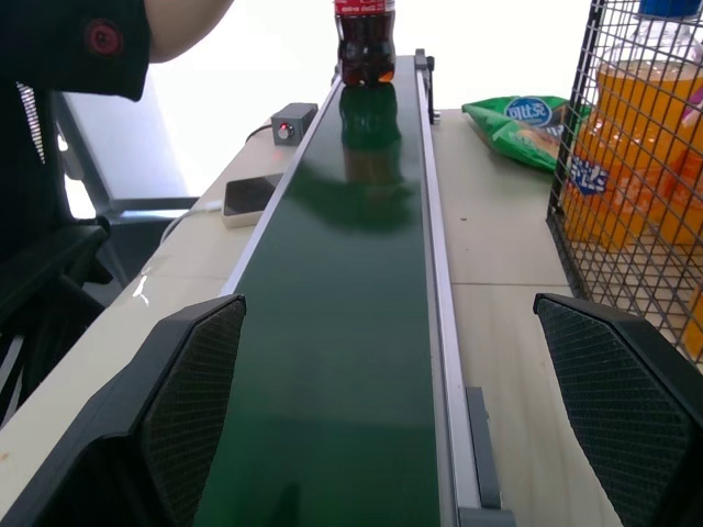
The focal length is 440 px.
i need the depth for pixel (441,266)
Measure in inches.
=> About 8.1 inches from the camera.
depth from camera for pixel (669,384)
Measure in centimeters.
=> 6.2 centimeters, roughly.
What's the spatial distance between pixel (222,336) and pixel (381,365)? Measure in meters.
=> Somewhere around 0.082 meters.
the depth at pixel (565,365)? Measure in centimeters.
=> About 9.1 centimeters from the camera.
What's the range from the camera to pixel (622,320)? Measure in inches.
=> Its depth is about 3.0 inches.
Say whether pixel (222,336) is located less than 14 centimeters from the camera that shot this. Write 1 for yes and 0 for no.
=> 1
